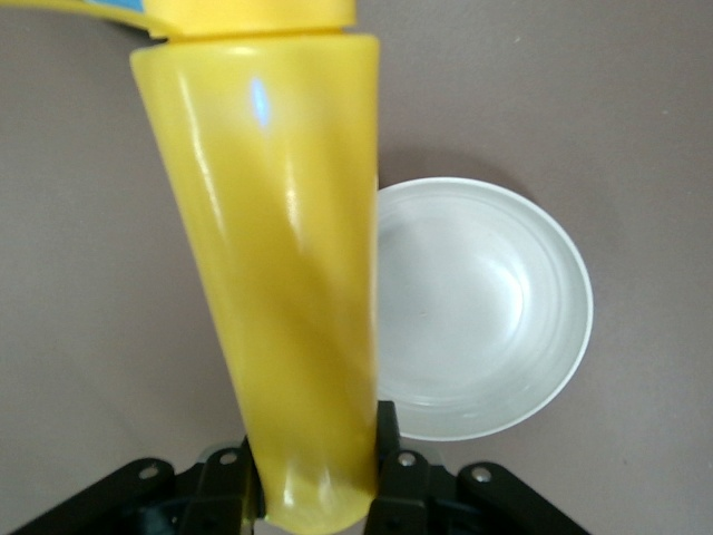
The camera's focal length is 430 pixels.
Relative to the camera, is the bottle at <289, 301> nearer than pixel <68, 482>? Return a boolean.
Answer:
true
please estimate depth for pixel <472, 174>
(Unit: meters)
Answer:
0.28 m
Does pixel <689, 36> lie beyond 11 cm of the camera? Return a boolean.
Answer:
true
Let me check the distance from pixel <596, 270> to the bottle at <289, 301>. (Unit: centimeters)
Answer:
28 cm
